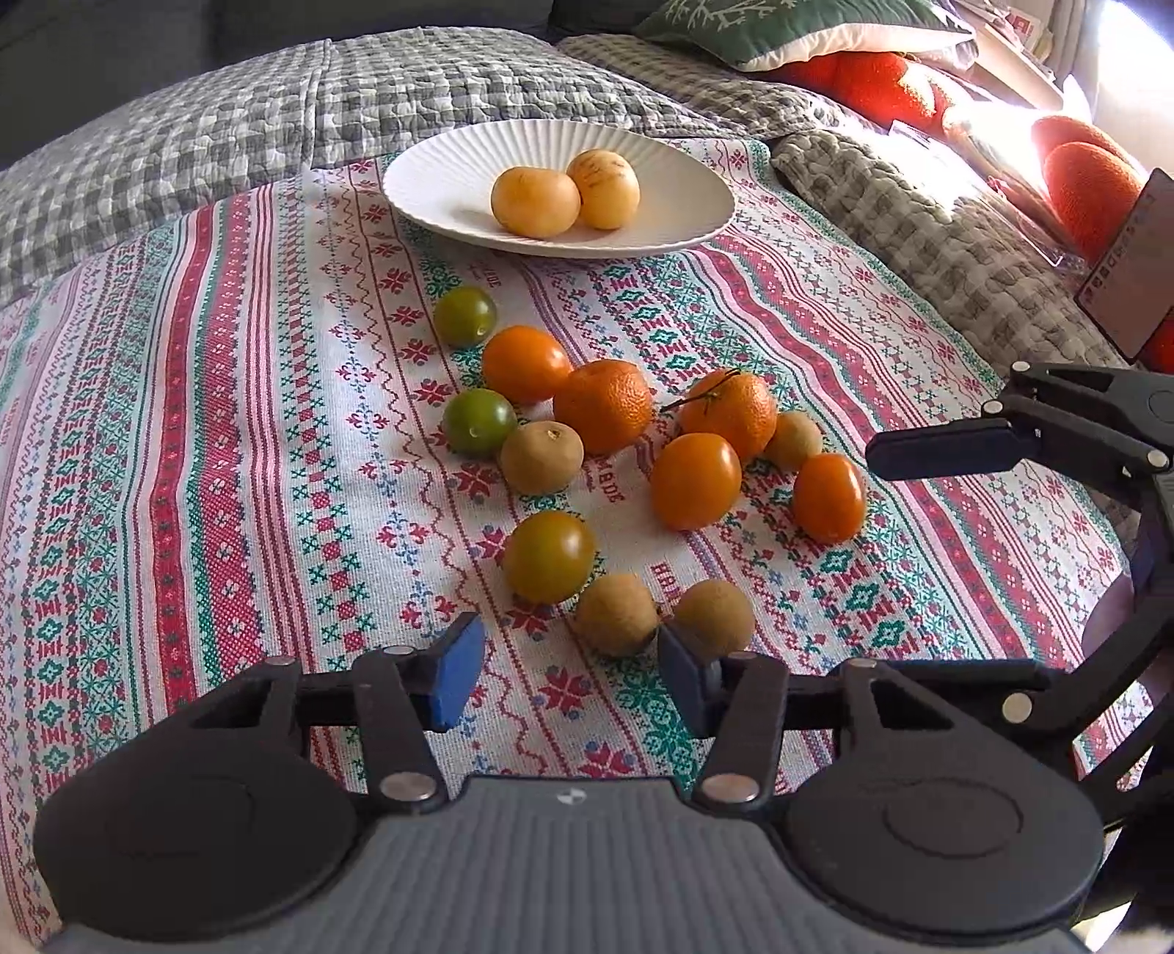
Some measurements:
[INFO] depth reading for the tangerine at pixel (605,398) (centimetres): 19.4
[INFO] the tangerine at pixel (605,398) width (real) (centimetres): 3.3
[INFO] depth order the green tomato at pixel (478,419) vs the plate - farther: plate
